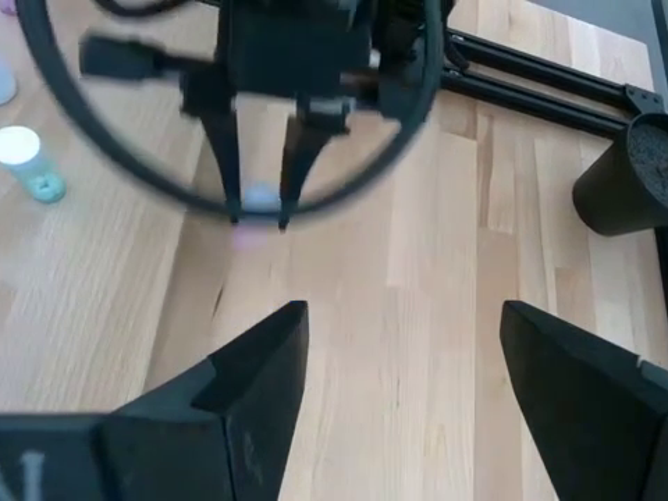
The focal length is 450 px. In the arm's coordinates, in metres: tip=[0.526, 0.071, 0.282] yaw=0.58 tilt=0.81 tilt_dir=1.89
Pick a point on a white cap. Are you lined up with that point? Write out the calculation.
White cap: at (14, 145)
Spot straight below the gripper: (280, 406)
Error right in the picture ≈ -0.182 m
Error up in the picture ≈ 0.133 m
Picture right, in the arm's axes = (cos(yaw), sin(yaw)) = (cos(0.58), sin(0.58)) = (0.836, 0.548)
Picture up, in the arm's axes = (-sin(yaw), cos(yaw)) = (-0.548, 0.836)
Move = error right × picture right + error up × picture up = -0.182 × (0.836, 0.548) + 0.133 × (-0.548, 0.836) = (-0.225, 0.011) m
Goal = tip + move = (0.526, 0.071) + (-0.225, 0.011) = (0.301, 0.082) m
Length of the move = √((-0.225)² + 0.011²) = 0.225 m
Lined up (within 0.02 m)? 0.225 ≥ 0.02, so no
